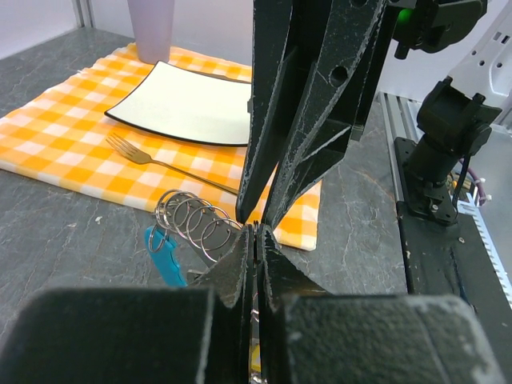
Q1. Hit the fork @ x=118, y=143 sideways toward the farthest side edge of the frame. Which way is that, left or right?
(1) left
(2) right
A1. 2

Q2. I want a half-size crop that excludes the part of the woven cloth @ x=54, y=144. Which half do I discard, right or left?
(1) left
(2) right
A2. 1

